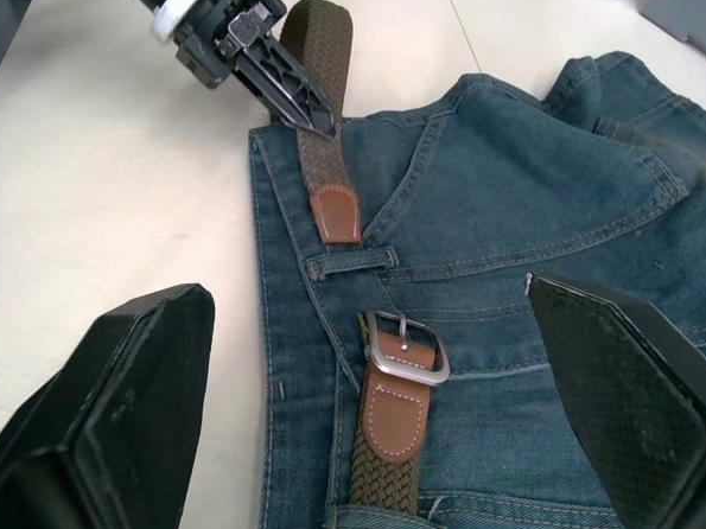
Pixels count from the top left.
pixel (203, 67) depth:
0.255 m
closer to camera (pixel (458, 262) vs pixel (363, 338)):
pixel (363, 338)
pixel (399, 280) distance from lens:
0.274 m
